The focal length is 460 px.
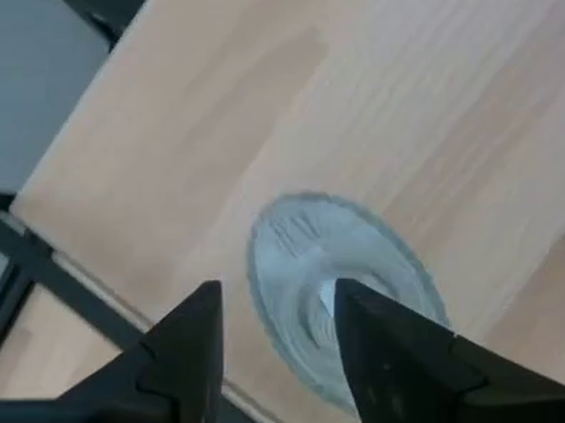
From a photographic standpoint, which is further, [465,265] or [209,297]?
[465,265]

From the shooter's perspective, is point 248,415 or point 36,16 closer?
point 248,415

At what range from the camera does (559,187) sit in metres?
0.181

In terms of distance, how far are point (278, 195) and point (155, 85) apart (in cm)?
7.0

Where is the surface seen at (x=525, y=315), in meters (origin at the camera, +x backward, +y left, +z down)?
(-0.325, -0.160, 0.069)

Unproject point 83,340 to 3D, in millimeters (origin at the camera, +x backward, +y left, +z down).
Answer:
(-343, 154, 100)

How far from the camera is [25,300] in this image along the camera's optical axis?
34.6cm

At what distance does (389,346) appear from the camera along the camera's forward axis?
7.8 centimetres

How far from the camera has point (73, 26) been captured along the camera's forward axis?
120.5cm

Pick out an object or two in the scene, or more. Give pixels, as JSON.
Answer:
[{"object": "clear glass vase", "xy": [303, 257]}]

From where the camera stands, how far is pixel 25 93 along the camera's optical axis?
1.214m

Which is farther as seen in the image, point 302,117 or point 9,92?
point 9,92

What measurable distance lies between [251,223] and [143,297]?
2.11 inches

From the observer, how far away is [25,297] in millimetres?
346

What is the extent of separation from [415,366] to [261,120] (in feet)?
0.445

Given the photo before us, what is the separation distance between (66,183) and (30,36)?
128.5cm

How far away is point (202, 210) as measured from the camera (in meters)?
0.187

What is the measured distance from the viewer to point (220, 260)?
185mm
